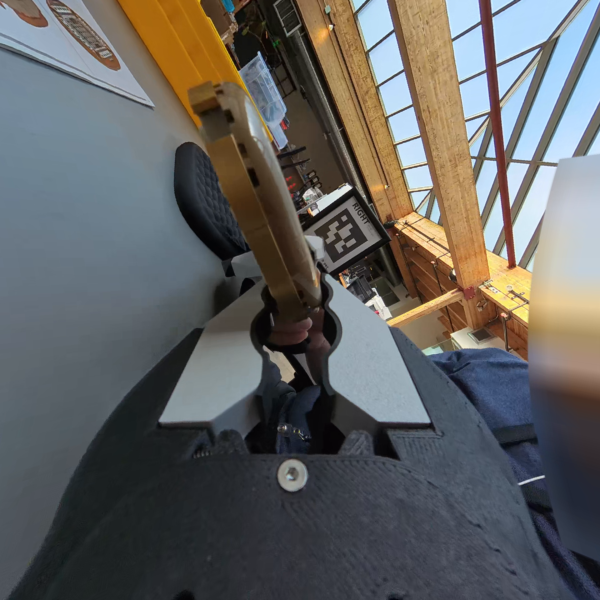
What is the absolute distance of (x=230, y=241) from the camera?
28.3 centimetres

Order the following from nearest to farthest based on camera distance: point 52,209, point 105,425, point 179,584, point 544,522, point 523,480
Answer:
point 179,584 → point 105,425 → point 52,209 → point 544,522 → point 523,480

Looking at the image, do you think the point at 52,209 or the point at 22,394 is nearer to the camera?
the point at 22,394

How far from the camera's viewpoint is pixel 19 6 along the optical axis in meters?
0.173

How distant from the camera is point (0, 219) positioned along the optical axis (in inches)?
4.11

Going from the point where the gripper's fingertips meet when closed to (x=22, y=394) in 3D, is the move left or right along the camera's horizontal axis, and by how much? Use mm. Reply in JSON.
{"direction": "left", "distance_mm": 94}

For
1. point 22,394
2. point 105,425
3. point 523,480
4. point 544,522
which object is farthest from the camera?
point 523,480

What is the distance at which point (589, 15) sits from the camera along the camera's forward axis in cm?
361.7

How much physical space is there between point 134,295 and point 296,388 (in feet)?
1.467

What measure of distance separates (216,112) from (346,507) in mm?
102

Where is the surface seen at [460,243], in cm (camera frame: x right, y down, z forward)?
(312.8, -109.7, 489.7)

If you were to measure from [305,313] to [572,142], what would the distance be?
6.843 metres

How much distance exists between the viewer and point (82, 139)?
0.170 meters

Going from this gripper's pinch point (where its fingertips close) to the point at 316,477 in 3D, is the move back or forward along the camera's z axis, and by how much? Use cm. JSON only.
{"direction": "back", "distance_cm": 10.3}

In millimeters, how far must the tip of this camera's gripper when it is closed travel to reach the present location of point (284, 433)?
174

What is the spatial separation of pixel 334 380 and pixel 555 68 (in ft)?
23.217

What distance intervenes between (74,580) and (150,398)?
3.5 cm

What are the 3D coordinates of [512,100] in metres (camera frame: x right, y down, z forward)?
(4.051, -3.812, 4.809)

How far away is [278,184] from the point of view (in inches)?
3.16

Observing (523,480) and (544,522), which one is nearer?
(544,522)

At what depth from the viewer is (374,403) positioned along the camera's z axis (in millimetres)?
68

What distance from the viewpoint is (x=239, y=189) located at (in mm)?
77

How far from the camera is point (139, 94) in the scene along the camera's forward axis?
0.938 ft

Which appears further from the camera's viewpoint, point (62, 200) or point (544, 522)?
point (544, 522)

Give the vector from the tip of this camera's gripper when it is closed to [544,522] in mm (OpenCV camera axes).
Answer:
(215, 210, 68)

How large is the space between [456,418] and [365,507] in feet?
0.113

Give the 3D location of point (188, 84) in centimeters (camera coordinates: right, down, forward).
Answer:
(-18.3, -35.3, 41.2)
